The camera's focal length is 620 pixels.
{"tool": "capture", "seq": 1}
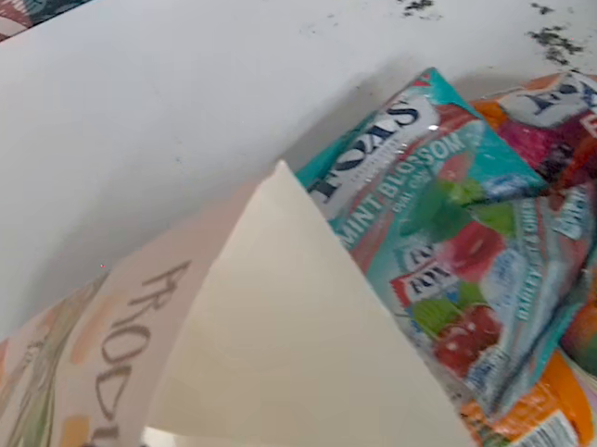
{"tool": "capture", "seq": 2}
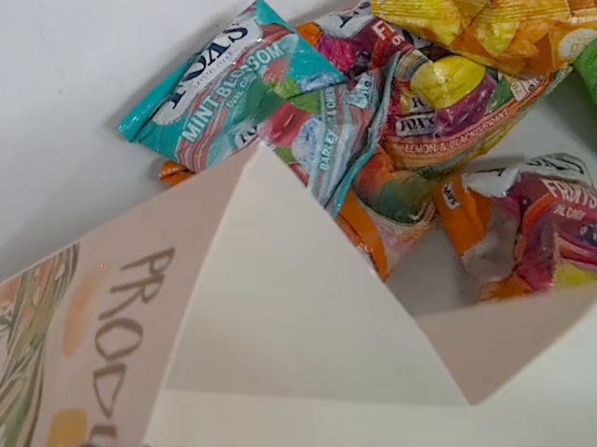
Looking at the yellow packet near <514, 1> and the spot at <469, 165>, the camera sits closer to the yellow packet near <514, 1>.
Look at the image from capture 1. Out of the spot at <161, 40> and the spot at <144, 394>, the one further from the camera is the spot at <161, 40>.
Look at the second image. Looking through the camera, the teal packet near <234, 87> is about 40 centimetres away.
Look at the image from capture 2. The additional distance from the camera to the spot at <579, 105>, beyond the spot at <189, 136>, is 10 centimetres.
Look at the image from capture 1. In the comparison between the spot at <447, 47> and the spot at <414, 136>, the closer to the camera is the spot at <414, 136>.
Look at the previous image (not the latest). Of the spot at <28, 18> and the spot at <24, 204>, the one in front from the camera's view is the spot at <24, 204>.
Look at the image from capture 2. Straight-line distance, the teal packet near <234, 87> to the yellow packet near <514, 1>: 16 centimetres.
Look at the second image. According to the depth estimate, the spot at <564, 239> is 39 centimetres from the camera.
